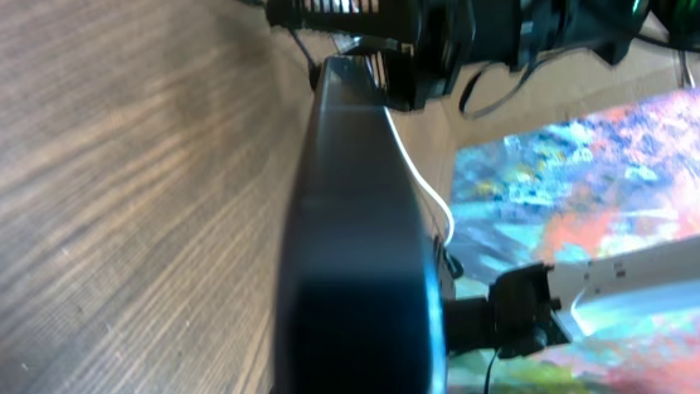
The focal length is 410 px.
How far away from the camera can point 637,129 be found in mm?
852

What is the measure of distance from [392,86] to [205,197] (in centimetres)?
15.4

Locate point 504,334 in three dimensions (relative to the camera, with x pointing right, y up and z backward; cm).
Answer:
(16.1, -14.4, -42.2)

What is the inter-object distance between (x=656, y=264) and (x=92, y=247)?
0.44 metres

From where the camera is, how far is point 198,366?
81 millimetres

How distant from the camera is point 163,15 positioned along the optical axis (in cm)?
26.9

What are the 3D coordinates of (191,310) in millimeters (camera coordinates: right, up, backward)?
(-92, -66, -235)

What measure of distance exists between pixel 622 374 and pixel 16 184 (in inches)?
63.47

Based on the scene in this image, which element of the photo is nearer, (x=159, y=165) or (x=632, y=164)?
(x=159, y=165)

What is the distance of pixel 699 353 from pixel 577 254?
20.22 inches

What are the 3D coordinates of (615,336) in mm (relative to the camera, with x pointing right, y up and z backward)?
(797, -421, -1206)

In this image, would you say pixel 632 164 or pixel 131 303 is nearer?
pixel 131 303

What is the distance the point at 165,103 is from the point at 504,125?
0.80 m

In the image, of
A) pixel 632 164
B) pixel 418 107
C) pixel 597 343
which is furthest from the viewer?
pixel 597 343

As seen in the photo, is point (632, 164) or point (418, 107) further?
point (632, 164)

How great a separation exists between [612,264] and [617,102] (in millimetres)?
571

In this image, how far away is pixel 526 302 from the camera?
1.379 ft

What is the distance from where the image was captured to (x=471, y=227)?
1115 millimetres

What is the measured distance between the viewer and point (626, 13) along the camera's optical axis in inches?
9.01

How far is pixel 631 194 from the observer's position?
940 mm

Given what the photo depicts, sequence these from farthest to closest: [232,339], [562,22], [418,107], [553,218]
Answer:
[553,218]
[418,107]
[232,339]
[562,22]

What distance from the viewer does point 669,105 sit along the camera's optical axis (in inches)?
31.88

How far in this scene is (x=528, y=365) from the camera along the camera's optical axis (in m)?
1.38
